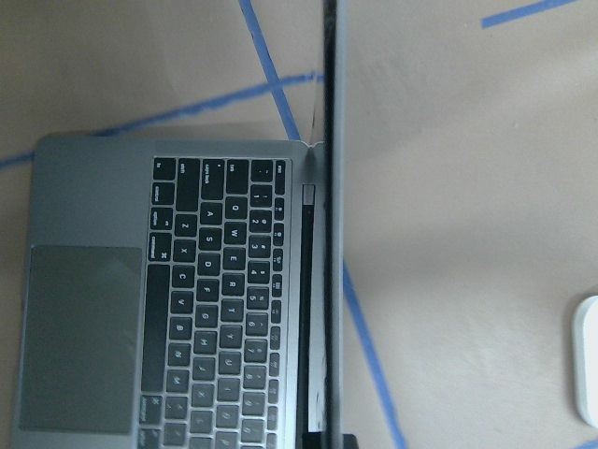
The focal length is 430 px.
* **estimated depth of point 95,260:** 0.33 m.
* **distance between point 526,27 and point 526,337:** 0.29 m.
* **point 196,80 camera range:** 0.36 m.
* **measured depth of point 563,31:** 0.42 m.
* **point 68,182 distance to camera:** 0.34 m.
